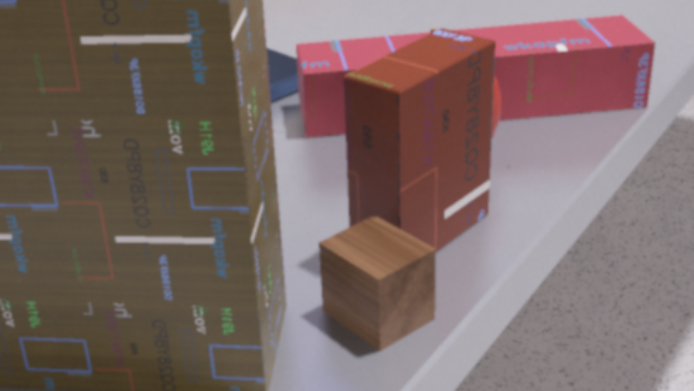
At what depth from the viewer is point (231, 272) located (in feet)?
1.04

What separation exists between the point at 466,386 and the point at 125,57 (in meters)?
1.11

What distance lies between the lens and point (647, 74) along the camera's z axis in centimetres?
53.5

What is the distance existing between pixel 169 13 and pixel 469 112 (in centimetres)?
17.3

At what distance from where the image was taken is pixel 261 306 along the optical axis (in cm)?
33.1

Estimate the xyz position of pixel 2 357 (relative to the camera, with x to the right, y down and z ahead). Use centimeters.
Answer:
(-12.8, 6.0, 34.5)

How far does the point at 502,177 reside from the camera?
48.2 centimetres

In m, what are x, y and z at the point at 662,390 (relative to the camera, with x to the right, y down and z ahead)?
(0.416, 0.258, 1.312)

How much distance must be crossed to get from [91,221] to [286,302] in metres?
0.11

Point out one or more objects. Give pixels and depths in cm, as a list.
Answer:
- block [378, 281]: 35.2 cm
- box [422, 136]: 38.7 cm

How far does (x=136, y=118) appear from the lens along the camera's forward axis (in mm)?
290

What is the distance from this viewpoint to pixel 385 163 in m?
0.39

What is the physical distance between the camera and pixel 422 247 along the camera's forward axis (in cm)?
36.9

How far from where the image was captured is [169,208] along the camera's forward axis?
0.31 metres
